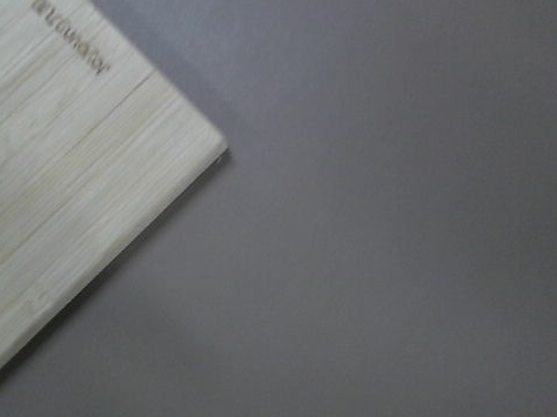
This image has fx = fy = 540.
The segment joining the surface at (269, 297) and the surface at (398, 185) has a length of 10.4 cm.
A straight line from the surface at (221, 55) to the surface at (337, 269) would be 15.5 cm long.
The camera depth at the surface at (221, 55) is 34.9 cm.
